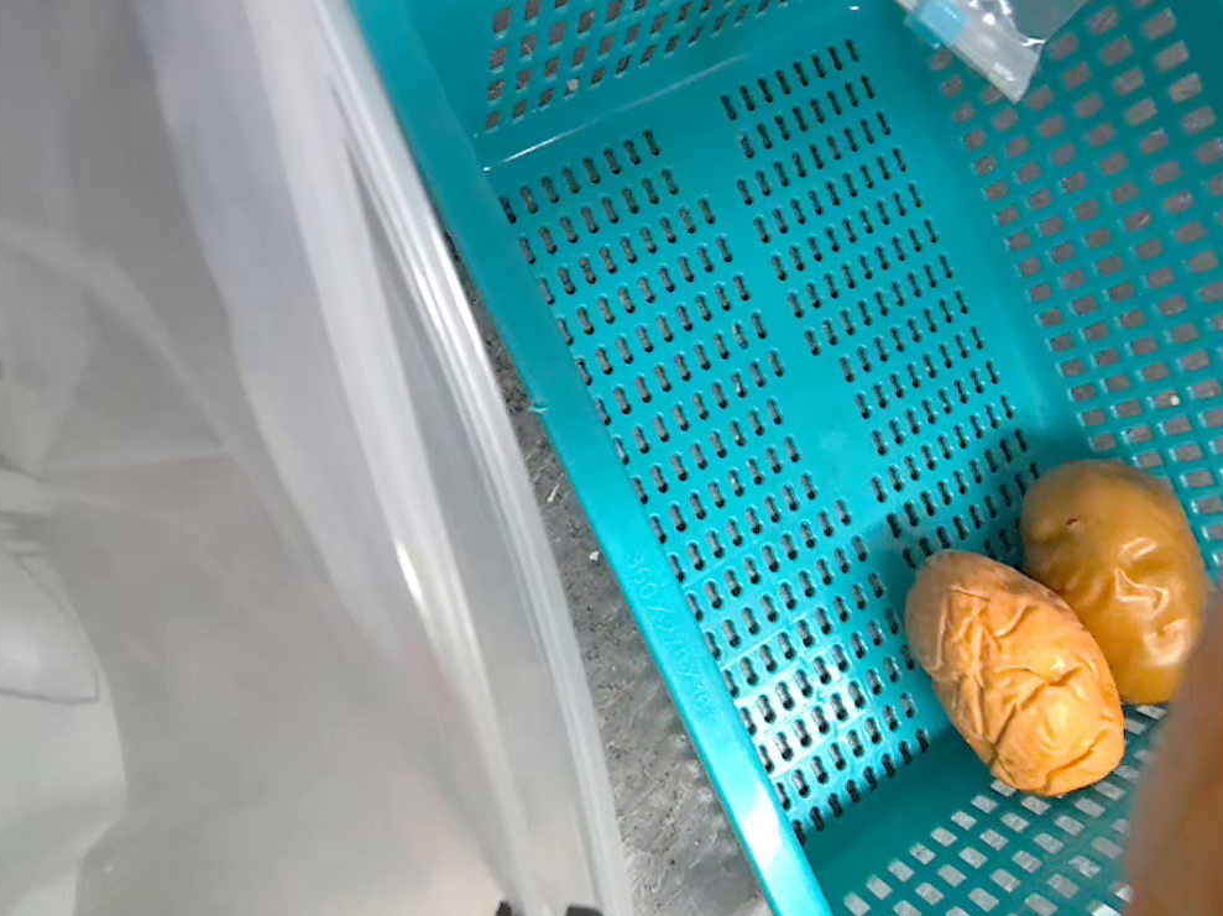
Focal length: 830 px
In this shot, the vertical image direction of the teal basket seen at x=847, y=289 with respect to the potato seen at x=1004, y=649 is up.
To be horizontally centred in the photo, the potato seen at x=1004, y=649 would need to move left.
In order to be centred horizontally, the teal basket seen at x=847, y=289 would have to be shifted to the left.
